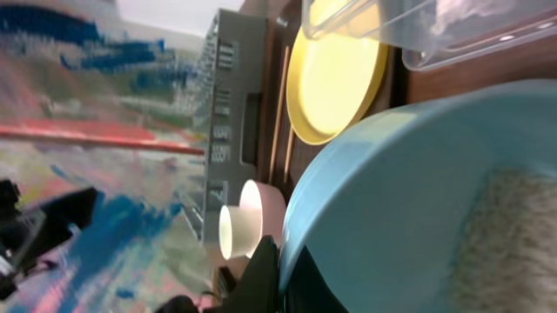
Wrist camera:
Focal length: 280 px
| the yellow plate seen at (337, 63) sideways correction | Right: 6.9 centimeters |
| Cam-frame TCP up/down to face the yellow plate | Up |
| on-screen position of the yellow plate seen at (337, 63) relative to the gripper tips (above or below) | Above |
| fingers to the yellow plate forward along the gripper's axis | 26.8 centimeters |
